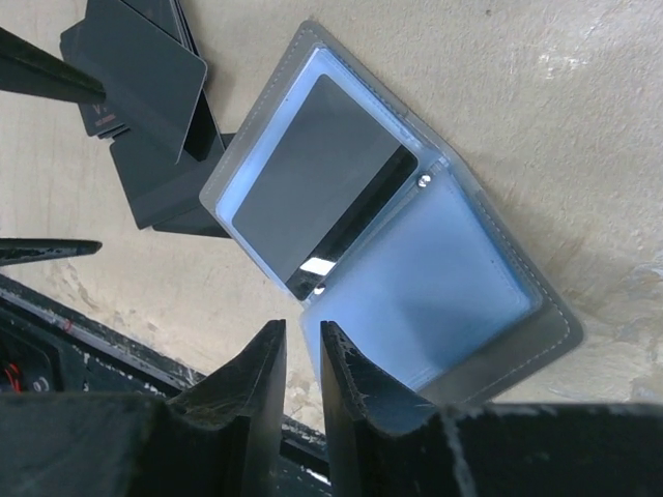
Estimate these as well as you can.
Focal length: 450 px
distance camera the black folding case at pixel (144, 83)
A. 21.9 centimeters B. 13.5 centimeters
A
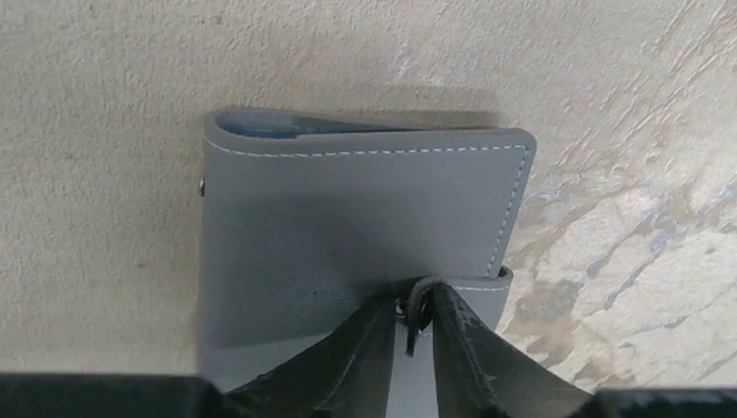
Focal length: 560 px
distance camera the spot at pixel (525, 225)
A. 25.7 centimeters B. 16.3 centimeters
B
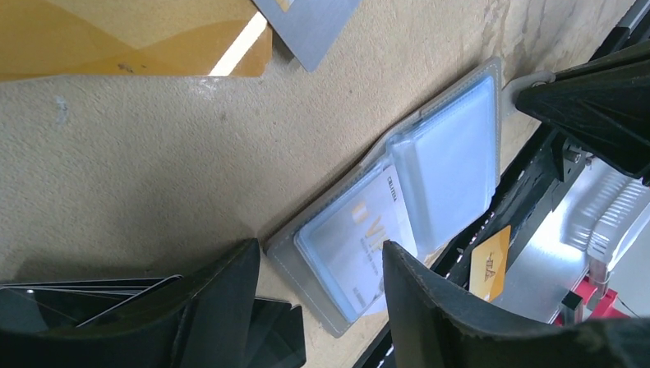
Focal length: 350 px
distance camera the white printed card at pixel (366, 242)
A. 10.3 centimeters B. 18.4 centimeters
B
